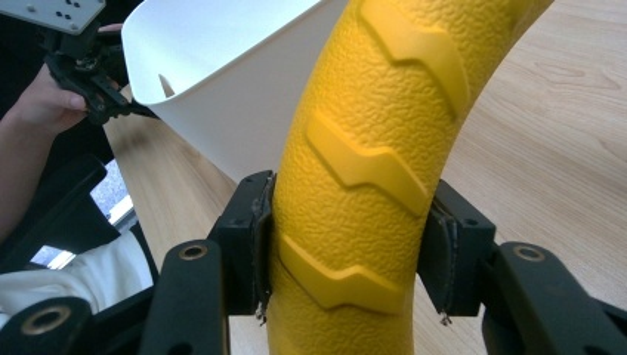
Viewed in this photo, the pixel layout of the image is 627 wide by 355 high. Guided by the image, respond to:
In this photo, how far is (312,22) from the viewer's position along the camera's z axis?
7.74 inches

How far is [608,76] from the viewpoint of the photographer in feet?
0.808

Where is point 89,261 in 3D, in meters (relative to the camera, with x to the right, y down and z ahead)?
(-0.304, 0.113, 0.434)

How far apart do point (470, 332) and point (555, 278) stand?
16.7cm

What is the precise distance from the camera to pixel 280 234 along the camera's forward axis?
7.8 cm

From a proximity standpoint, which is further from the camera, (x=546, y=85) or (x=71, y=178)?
(x=71, y=178)

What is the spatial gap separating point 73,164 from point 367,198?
24.27 inches

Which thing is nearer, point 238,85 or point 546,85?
point 238,85

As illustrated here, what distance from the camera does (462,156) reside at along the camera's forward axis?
0.259 metres

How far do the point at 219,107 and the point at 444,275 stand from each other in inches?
7.01

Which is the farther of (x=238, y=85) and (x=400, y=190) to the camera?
(x=238, y=85)

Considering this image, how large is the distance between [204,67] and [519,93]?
298 millimetres

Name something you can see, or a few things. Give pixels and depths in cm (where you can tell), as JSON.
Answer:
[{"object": "ring", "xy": [370, 161]}, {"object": "bin", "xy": [222, 67], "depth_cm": 19.1}]

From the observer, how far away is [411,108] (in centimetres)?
6.3

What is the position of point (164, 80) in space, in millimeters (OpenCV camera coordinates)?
(-132, -88, 286)

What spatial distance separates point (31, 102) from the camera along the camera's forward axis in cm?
35.8

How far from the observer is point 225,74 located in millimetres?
196

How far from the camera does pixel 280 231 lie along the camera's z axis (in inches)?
3.06
